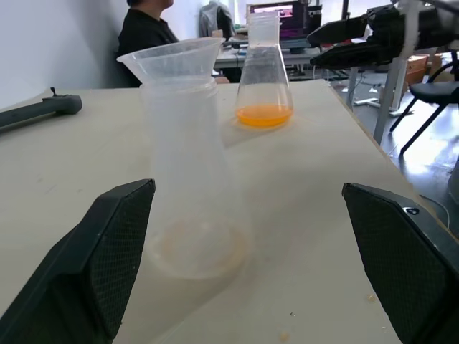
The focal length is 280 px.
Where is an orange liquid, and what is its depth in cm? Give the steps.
Location: (265, 115)
Edges: (237, 115), (291, 115)
Span in the image = 291 - 237 = 54 px
Actual span ≈ 8.6 cm
Distance = focal length × actual span / span in the image = 280 × 8.6 / 54 = 44.6 cm
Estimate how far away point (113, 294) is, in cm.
6.7
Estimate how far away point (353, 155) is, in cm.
35.1
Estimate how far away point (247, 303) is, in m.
0.173
